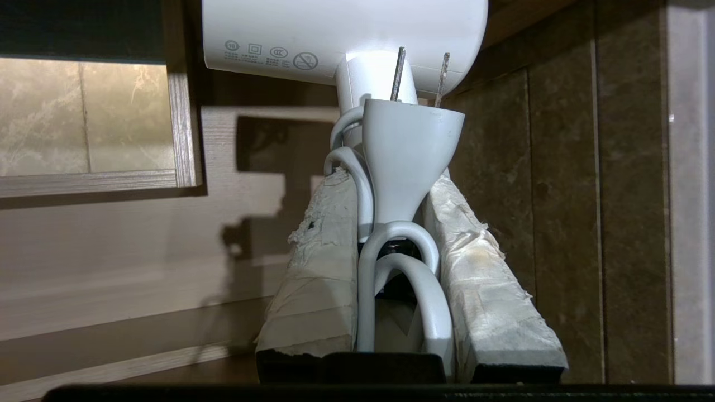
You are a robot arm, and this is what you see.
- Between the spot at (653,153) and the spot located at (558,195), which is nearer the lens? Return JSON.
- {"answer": "spot at (653,153)"}
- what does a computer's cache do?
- it keeps often-used data close by so it can be fetched faster.
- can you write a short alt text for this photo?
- a gripper with tape-wrapped fingers is at an electrical appliance with a bundled cord, near a wooden surface and brown tiles.
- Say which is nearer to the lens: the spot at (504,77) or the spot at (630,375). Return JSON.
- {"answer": "spot at (630,375)"}
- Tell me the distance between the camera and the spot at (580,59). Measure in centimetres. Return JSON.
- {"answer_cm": 35.0}
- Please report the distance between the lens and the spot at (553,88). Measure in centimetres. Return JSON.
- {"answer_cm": 38.0}
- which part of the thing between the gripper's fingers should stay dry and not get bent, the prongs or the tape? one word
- prongs
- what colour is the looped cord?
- the looped cord is white.
